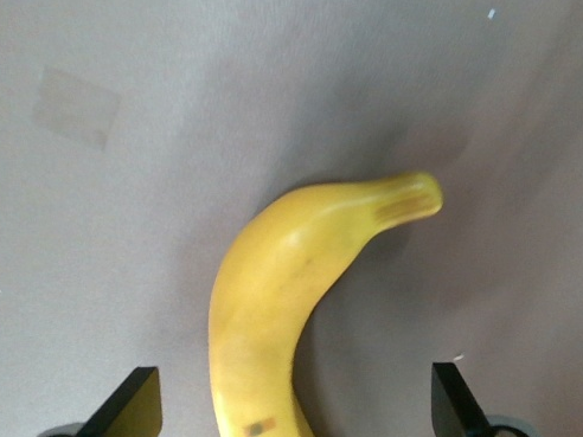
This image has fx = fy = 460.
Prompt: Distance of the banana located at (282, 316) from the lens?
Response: 16.1 centimeters

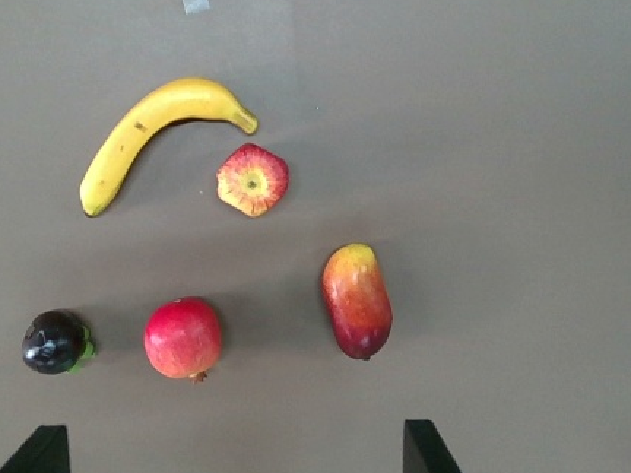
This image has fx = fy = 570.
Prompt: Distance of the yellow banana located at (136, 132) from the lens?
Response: 51.6 centimeters

